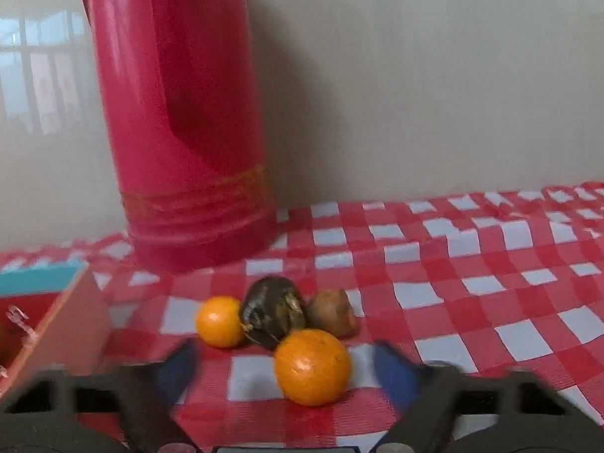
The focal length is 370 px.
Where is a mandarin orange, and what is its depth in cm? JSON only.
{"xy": [312, 368], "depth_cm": 16.7}
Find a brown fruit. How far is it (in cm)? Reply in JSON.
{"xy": [331, 313], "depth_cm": 21.4}
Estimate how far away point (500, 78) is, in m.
0.38
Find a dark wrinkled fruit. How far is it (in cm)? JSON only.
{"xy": [273, 318], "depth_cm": 20.6}
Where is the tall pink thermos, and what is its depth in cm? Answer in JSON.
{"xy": [182, 112], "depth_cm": 24.9}
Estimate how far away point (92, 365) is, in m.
0.21
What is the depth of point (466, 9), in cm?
34.4
